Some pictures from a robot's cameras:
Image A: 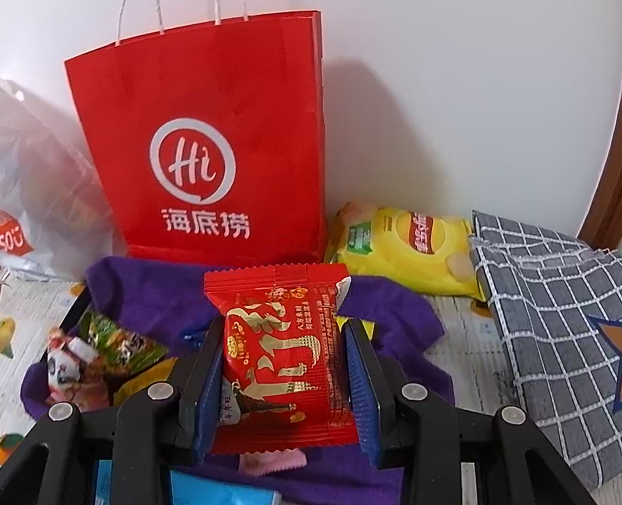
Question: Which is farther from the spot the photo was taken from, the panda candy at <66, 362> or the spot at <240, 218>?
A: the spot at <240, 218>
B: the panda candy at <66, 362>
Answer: A

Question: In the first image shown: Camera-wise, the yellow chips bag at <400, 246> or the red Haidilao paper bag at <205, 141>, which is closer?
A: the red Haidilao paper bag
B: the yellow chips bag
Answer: A

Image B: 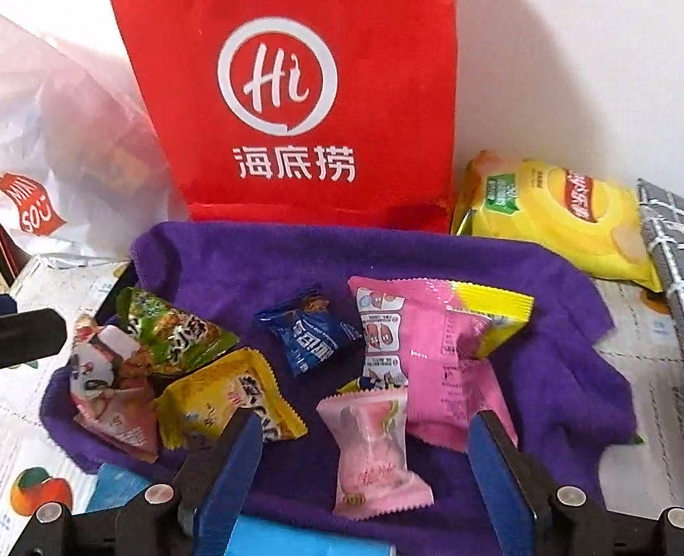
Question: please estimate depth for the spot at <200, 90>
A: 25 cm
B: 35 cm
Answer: A

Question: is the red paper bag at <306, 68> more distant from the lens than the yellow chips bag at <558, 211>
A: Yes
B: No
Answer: B

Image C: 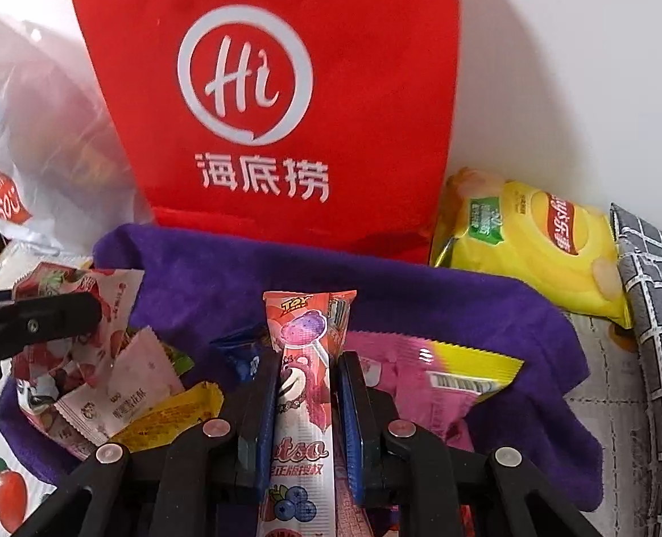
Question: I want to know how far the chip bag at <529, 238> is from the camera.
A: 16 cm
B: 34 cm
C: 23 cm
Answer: C

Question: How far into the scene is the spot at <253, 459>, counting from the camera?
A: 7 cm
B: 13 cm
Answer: A

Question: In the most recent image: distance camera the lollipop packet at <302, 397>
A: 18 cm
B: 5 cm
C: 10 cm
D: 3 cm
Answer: C

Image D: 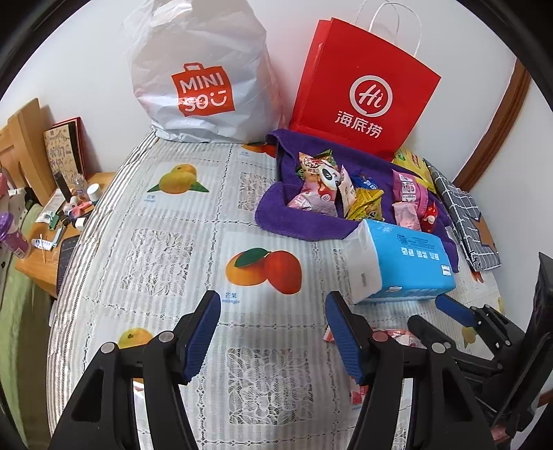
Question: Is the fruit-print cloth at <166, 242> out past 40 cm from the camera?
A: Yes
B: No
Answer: B

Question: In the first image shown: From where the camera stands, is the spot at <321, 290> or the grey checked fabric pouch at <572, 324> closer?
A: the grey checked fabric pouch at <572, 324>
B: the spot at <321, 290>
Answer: B

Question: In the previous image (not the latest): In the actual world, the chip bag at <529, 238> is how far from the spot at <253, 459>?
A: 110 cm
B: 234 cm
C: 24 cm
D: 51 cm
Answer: C

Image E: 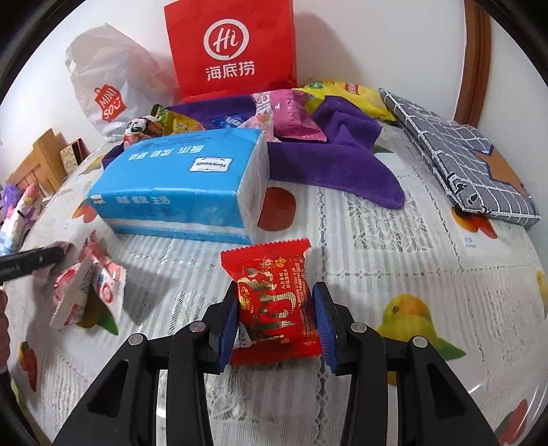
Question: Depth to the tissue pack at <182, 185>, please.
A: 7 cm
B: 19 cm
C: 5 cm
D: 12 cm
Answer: D

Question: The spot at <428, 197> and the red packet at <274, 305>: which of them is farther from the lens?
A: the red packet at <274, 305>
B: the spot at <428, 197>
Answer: B

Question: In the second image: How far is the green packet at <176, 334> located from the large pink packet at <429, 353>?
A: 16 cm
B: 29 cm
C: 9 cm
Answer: A

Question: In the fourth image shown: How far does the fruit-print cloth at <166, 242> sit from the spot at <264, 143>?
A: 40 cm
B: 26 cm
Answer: B

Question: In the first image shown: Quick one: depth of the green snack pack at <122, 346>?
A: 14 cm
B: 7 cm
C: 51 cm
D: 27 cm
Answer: D

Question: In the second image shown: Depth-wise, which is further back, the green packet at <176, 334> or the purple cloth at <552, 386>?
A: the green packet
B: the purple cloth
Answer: A

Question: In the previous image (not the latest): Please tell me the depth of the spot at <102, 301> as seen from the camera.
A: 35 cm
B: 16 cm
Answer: B

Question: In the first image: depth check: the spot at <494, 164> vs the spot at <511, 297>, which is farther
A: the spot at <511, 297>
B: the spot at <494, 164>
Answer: B

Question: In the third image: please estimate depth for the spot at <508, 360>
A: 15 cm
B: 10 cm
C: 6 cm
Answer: A

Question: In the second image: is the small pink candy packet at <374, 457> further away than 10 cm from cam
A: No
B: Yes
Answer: B

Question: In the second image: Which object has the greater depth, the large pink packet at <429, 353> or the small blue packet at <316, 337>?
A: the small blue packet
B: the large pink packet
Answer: A

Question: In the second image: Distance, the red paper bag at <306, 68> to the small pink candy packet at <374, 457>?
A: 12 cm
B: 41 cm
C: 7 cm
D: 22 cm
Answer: D

